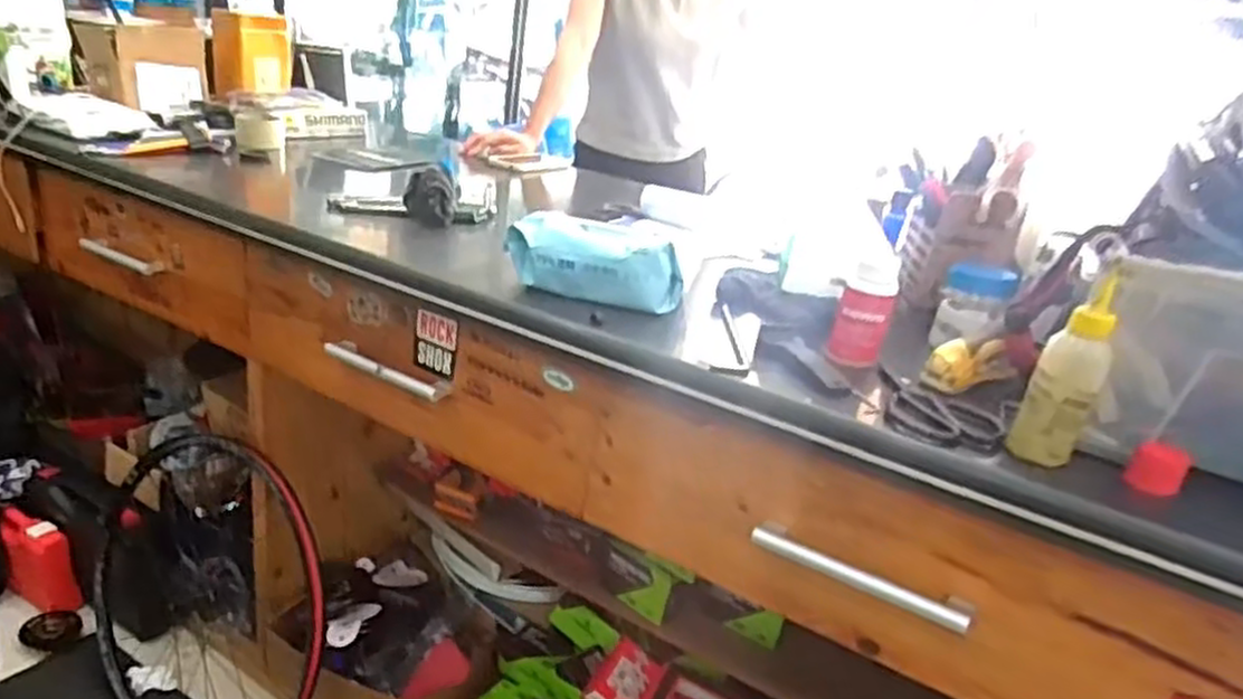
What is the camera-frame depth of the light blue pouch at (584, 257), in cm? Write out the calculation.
Edge pixels: (506, 244), (682, 275)
Real size across the view: about 18.4 cm
Apparent size = sqrt((682 - 506)^2 + (275 - 244)^2) = 179 px
Focal length: about 850 px
Depth = focal length * real size / apparent size = 850 * 18.4 / 179 = 87.4 cm
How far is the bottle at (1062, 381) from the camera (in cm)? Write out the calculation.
Edge pixels: (1110, 270), (1035, 466)
Real size across the view: about 15.4 cm
Apparent size = sqrt((1110 - 1035)^2 + (466 - 270)^2) = 210 px
Depth = focal length * real size / apparent size = 850 * 15.4 / 210 = 62.3 cm
